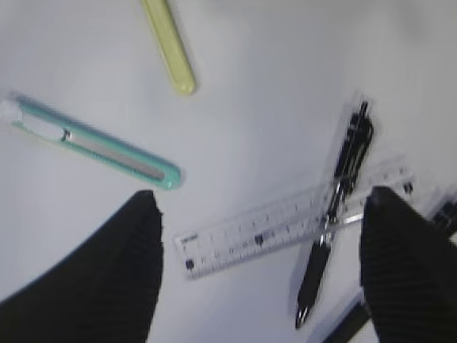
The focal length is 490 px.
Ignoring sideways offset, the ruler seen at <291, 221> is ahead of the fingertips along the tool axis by 159 mm.
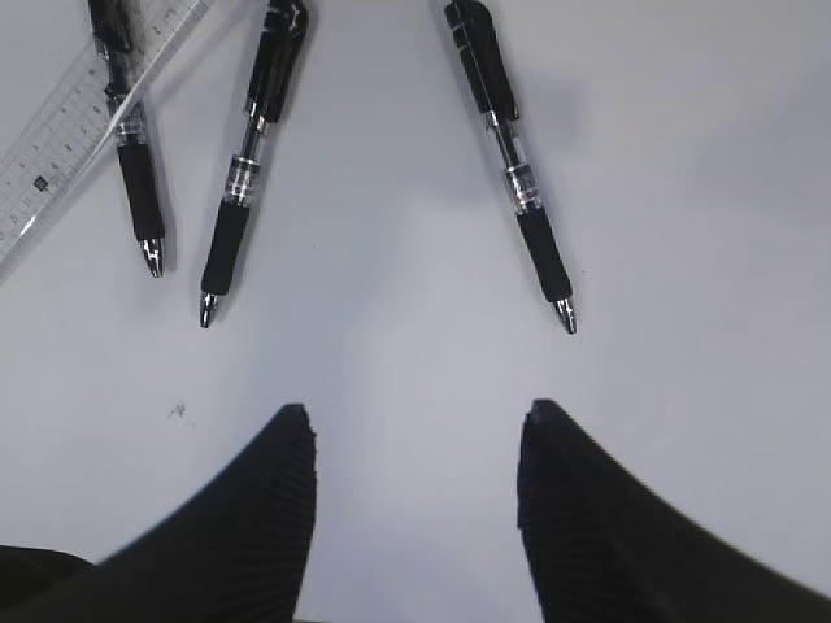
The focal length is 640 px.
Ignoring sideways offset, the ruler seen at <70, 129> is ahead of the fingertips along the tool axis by 165 mm.
